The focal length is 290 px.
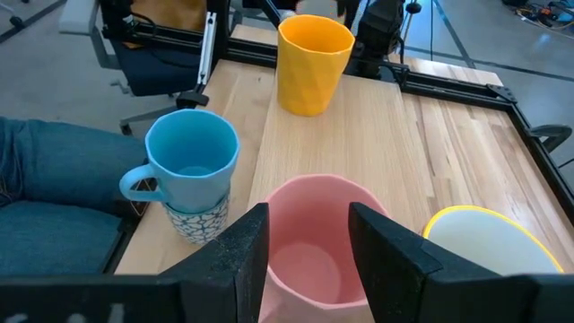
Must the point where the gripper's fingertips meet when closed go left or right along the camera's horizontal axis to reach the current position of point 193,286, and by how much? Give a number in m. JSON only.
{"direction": "left", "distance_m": 0.022}

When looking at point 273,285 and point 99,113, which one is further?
point 99,113

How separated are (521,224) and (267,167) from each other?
483mm

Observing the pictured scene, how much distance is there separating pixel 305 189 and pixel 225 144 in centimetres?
14.4

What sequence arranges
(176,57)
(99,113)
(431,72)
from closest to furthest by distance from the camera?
1. (431,72)
2. (176,57)
3. (99,113)

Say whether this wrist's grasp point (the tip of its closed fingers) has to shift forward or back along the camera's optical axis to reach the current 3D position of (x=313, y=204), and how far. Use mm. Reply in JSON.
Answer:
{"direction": "forward", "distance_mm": 109}

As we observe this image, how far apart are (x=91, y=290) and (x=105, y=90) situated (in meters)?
2.033

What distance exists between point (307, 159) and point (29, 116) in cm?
183.2

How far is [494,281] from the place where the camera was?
0.136 ft

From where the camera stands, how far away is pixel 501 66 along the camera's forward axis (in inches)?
101.27

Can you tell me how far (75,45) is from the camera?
1.962 metres

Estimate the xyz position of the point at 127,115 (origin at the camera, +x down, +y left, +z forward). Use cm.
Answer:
(-27.6, 86.5, 161.4)

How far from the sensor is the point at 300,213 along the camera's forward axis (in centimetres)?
22.5

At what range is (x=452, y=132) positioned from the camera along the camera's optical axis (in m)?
0.639

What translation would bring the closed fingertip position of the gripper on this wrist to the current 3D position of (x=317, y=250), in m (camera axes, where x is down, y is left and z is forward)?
(0.058, -0.021, 0.150)

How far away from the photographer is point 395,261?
7.0 cm

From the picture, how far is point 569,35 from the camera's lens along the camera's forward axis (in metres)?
3.265

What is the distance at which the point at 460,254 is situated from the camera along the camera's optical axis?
0.196 meters

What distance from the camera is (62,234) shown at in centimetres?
44.5

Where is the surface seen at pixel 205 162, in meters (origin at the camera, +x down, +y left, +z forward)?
(-0.002, 0.094, 0.356)

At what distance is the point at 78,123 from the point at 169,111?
491 millimetres

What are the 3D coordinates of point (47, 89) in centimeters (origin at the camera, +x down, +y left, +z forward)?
(-43.7, 136.1, 166.8)

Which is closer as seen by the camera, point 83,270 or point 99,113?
point 83,270

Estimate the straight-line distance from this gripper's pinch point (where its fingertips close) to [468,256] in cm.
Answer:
15.1

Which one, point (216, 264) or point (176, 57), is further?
point (176, 57)

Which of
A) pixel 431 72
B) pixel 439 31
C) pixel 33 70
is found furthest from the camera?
pixel 439 31

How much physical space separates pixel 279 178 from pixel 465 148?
0.491 m
